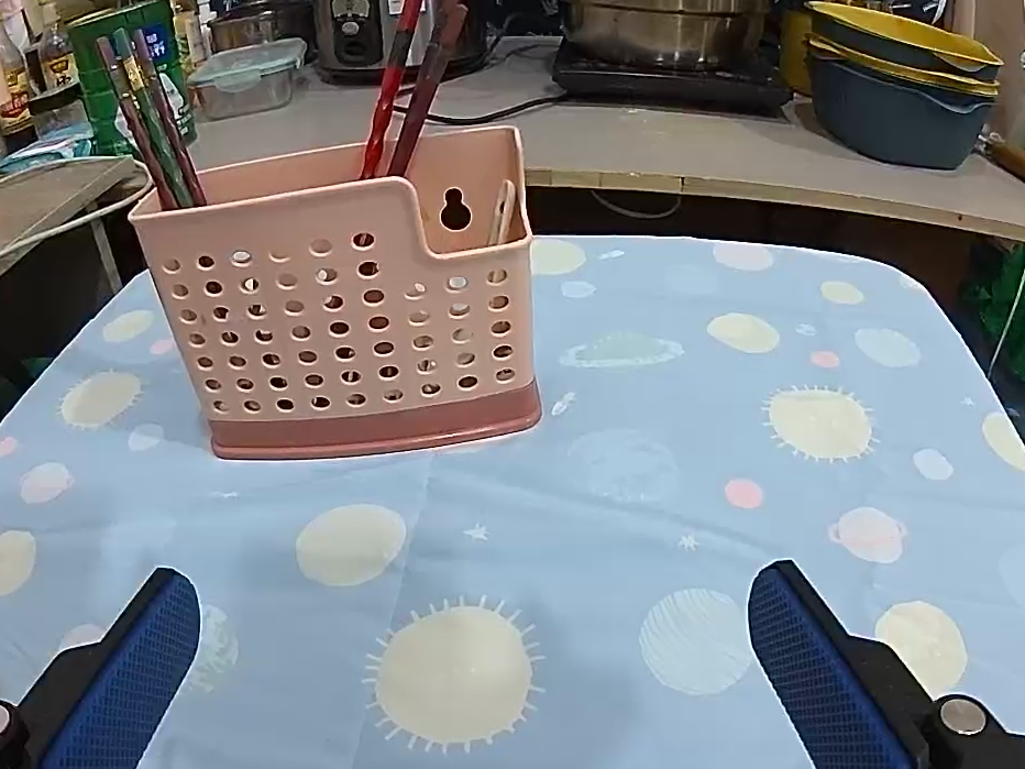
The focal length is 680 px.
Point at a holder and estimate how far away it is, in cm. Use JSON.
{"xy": [339, 315], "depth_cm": 31.1}
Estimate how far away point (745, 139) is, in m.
0.64
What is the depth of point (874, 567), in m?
0.27
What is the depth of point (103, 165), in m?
0.63
